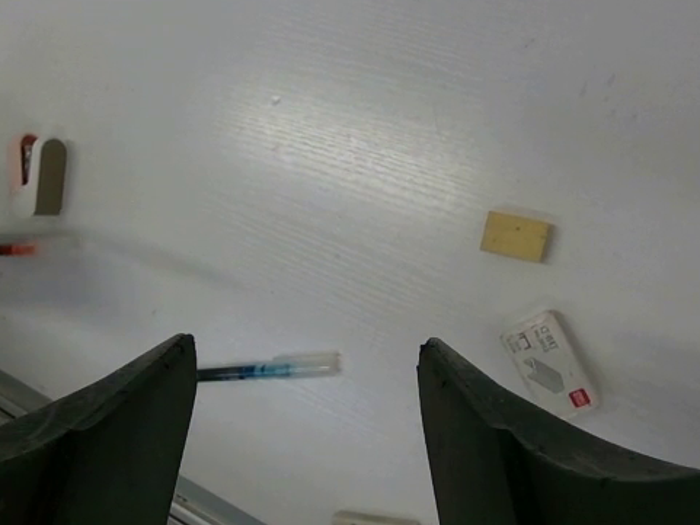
How far back from the lens is the surface at 480,82? Tell me briefly.
Its depth is about 12.7 inches.
Determine the distance from the surface at 220,364 to the surface at 480,82. Tell me briefly.
Straight line: 9.7 inches.
Answer this for the image: the surface at 220,364 closer to the camera than the surface at 412,162? Yes or no?
no
Give the depth of the surface at 485,44 relative to the camera. Tell me briefly.
It's about 12.6 inches away.
How much distance separates the camera from the surface at 648,154? Tell me briefly.
It's 11.6 inches away.
Please give distance of the surface at 648,154 from the surface at 412,162. Tell me briefly.
About 4.8 inches apart.
